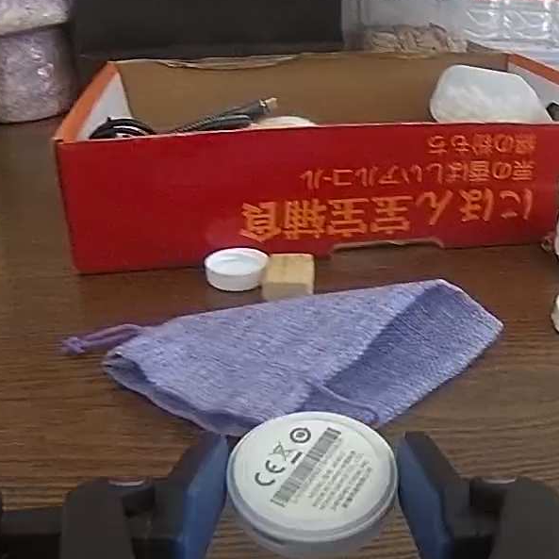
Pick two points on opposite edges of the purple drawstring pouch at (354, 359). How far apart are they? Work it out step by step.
Real span ≈ 14.8 cm
Endpoints: (128, 389), (496, 341)
Apparent span = √((496 - 128)² + (389 - 341)²) = 371 px
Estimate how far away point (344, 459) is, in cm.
13.7
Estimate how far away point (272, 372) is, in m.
0.235
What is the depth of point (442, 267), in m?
0.356
